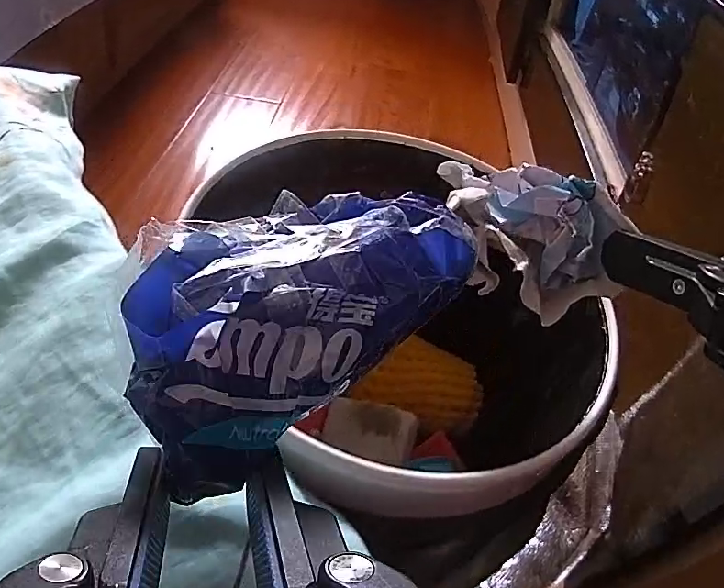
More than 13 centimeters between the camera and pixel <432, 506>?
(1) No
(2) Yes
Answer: 2
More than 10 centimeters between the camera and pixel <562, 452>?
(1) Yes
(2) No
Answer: 1
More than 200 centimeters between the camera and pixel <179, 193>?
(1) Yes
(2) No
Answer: 2
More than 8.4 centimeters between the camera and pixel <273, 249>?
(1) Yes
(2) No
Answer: 1
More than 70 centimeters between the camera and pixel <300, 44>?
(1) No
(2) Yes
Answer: 2
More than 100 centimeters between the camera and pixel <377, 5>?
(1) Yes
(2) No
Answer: 1
